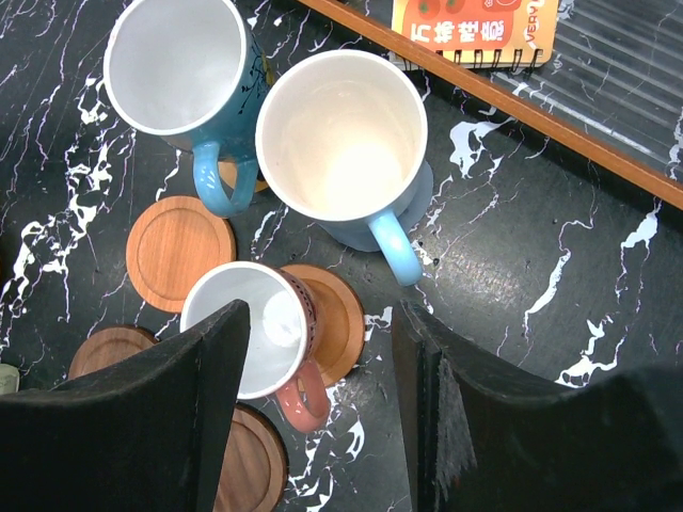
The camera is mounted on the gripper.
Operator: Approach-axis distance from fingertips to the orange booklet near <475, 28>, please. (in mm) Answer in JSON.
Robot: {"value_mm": 212}
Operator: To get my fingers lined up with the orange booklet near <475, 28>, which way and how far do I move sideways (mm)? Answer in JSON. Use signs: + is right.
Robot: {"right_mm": 100}
